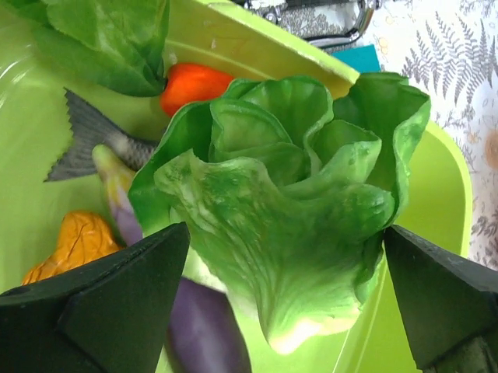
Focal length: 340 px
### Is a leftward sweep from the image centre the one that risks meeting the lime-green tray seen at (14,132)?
yes

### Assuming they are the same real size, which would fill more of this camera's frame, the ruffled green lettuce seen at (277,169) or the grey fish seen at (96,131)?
the ruffled green lettuce

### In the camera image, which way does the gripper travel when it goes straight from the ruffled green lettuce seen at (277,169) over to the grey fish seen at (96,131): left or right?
left

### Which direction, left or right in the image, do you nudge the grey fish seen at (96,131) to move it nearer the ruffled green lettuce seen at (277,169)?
right

